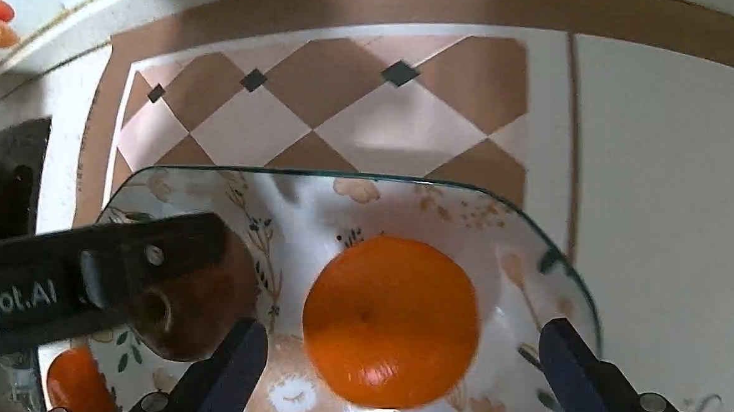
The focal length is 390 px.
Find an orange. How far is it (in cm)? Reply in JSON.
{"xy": [390, 320], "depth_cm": 11.3}
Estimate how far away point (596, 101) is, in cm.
16.0
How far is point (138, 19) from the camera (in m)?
0.21
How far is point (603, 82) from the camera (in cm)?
16.0
